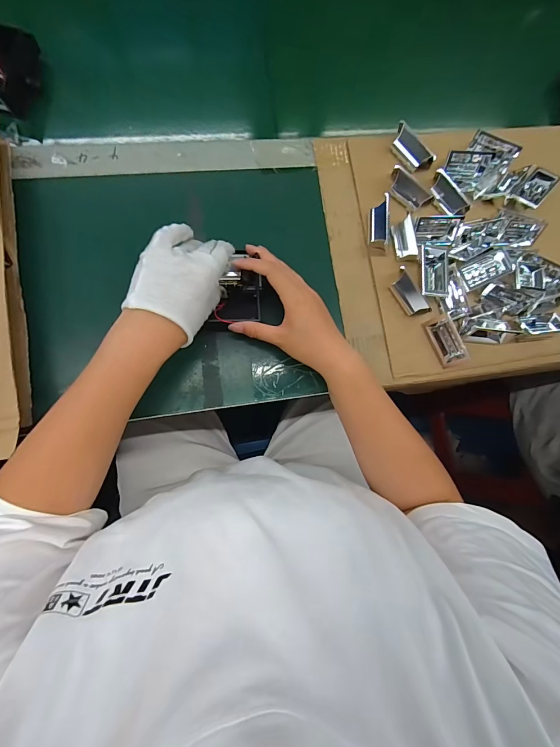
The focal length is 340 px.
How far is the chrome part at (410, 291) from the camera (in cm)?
42.7
